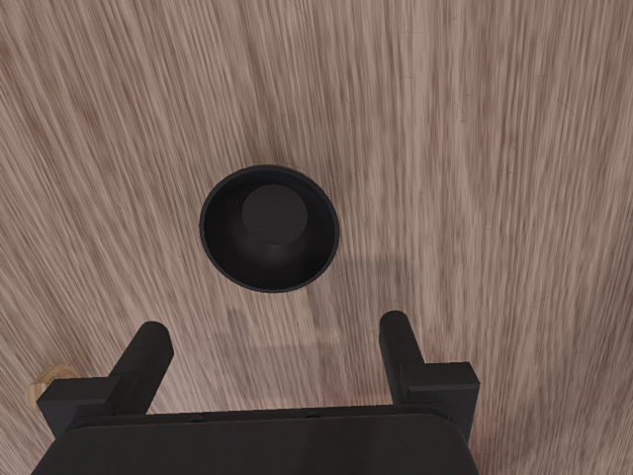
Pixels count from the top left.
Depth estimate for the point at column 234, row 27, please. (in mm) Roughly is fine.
218 millimeters
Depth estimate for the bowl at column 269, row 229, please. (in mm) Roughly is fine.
270 millimeters
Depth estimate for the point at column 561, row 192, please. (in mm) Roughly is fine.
262 millimeters
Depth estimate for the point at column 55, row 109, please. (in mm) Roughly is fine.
238 millimeters
